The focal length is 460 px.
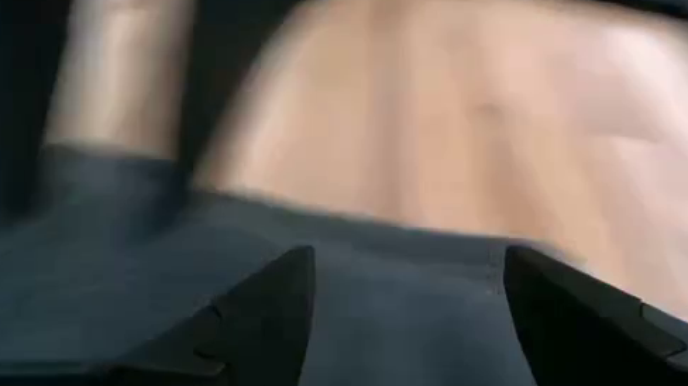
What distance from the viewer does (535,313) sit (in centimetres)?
8.8

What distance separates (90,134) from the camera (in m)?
0.226

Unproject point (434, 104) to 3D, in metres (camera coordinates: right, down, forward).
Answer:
(0.058, -0.056, 0.289)

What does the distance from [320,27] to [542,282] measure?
11.17 inches

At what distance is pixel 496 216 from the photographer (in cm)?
23.2

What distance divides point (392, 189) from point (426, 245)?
0.121 feet

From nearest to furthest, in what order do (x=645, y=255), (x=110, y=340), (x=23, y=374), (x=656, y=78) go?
(x=23, y=374) → (x=110, y=340) → (x=645, y=255) → (x=656, y=78)

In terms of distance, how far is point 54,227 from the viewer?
19.0 centimetres

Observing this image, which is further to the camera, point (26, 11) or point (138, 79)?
point (138, 79)

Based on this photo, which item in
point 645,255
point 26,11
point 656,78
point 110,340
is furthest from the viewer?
point 656,78

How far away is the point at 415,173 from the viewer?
0.244 m

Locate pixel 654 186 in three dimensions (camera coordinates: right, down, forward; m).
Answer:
(0.192, -0.004, 0.270)

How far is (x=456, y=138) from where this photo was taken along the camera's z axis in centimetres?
27.0

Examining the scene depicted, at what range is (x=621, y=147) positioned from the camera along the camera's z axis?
0.292m

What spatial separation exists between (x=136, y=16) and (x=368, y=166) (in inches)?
7.31

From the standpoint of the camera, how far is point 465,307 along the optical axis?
0.628 ft

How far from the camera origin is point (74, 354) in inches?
6.23

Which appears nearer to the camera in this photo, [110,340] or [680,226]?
[110,340]

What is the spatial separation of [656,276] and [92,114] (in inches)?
11.63

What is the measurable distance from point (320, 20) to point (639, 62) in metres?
0.280

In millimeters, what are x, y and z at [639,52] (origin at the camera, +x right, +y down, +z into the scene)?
(268, -128, 395)

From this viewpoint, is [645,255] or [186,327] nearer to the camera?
[186,327]

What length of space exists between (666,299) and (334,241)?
164mm
